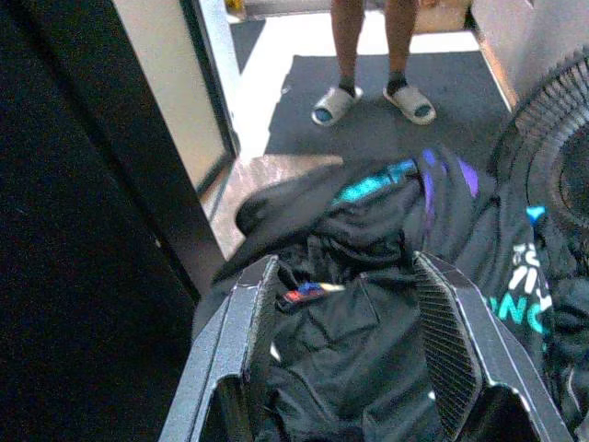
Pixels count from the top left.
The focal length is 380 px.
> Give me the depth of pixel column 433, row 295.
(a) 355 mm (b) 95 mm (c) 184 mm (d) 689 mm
b
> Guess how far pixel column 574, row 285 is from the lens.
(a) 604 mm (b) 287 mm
b
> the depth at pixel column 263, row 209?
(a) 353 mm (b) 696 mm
a
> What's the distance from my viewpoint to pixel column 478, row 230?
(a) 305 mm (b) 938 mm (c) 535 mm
a
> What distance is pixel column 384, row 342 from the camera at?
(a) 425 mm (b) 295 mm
b
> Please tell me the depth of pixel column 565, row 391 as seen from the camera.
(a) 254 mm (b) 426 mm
a
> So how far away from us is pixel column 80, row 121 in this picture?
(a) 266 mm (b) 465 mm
a
